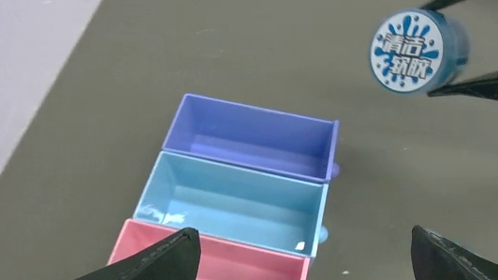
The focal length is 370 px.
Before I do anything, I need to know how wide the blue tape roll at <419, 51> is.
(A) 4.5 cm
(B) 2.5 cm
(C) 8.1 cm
C
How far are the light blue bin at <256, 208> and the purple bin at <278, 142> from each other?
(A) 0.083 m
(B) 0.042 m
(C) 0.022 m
A
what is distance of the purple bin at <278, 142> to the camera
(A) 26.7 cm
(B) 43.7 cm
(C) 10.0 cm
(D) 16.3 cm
B
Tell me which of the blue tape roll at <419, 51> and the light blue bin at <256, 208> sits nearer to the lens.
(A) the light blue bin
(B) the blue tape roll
B
